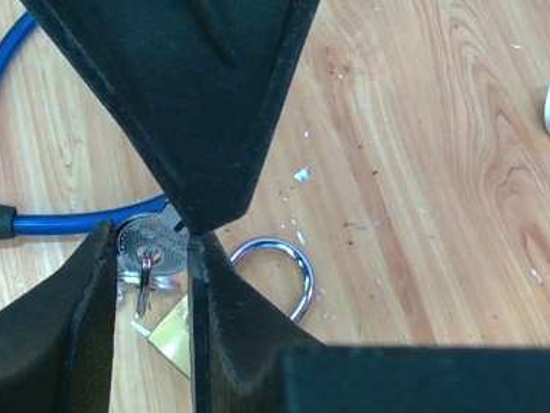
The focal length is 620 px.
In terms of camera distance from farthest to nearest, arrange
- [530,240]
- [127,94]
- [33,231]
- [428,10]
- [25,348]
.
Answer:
[428,10] → [530,240] → [33,231] → [127,94] → [25,348]

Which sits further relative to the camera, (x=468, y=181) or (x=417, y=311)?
(x=468, y=181)

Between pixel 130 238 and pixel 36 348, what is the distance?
2.89 inches

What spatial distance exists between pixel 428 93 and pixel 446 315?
150 millimetres

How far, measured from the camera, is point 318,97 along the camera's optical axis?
0.43 m

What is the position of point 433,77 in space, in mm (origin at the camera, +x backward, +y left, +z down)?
(-448, -109, -91)

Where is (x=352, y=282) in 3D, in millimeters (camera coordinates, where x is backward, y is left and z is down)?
(-397, -46, 46)

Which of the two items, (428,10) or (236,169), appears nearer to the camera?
(236,169)

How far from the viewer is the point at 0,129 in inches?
14.73

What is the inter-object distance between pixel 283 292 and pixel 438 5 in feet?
0.80

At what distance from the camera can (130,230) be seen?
14.6 centimetres

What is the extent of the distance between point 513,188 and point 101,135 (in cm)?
27.3

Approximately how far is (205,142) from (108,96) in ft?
0.07

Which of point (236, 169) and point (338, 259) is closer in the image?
point (236, 169)

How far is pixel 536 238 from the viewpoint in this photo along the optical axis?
1.411ft

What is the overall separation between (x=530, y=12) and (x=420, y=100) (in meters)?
0.12

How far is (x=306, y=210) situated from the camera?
403mm

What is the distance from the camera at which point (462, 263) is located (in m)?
0.41

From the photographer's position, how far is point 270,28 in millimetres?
106

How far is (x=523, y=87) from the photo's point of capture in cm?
45.9

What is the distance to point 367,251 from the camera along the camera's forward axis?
1.326 feet

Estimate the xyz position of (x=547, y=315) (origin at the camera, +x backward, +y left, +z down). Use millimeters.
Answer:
(-418, -166, 66)

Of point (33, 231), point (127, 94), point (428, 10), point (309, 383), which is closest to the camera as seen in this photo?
point (309, 383)
